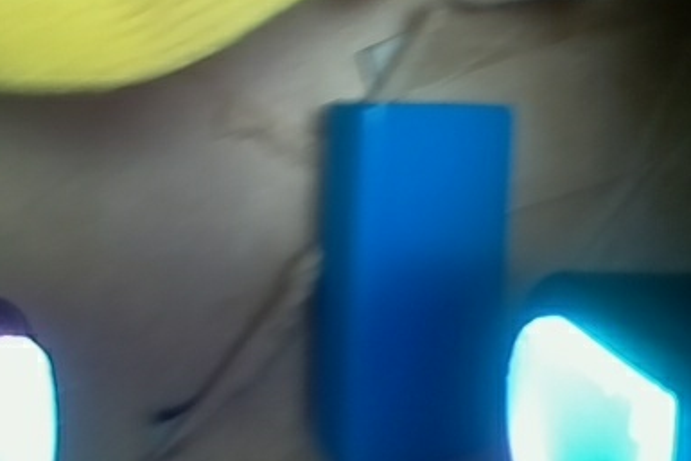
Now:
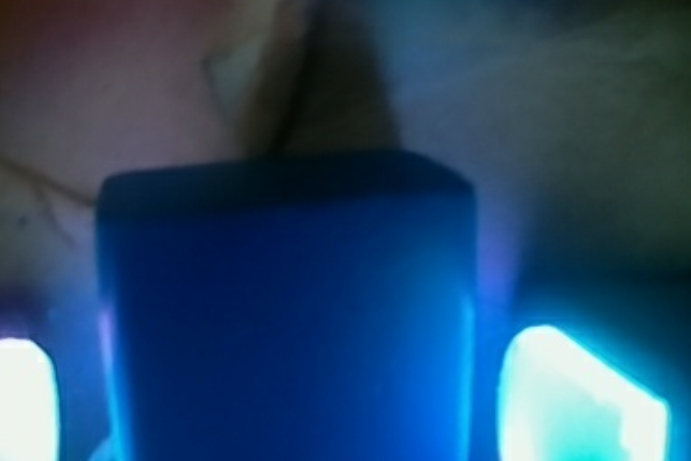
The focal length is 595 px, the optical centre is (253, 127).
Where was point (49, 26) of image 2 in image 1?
[274, 25]
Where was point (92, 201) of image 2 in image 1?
[290, 128]
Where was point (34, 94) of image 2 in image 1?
[263, 63]
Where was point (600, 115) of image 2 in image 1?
[560, 91]
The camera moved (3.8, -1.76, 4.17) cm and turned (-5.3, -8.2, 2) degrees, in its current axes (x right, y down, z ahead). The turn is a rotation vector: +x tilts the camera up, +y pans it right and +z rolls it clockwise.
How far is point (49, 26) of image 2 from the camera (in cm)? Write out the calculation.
In image 1: (274, 25)
Lens distortion: small
Corrected for the turn = (274, 25) rotated by (5.3, 8.2, -2) degrees = (357, -37)
Shift in x = 357 - 49 = 308 px
Pixels from centre = 357 - 253 = 104 px
Depth = (focal length · move right - pixels from centre · move ahead) / shift = (595 · 3.8 - 104 · 4.17) / 308 = (2261 - 433.68) / 308 = 1827.32 / 308 = 5.9 cm
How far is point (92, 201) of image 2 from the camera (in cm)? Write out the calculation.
In image 1: (290, 128)
Lens distortion: small
Corrected for the turn = (290, 128) rotated by (5.3, 8.2, -2) degrees = (376, 69)
Shift in x = 376 - 92 = 284 px
Pixels from centre = 376 - 253 = 123 px
Depth = (focal length · move right - pixels from centre · move ahead) / shift = (595 · 3.8 - 123 · 4.17) / 284 = (2261 - 512.91) / 284 = 1748.09 / 284 = 6.2 cm
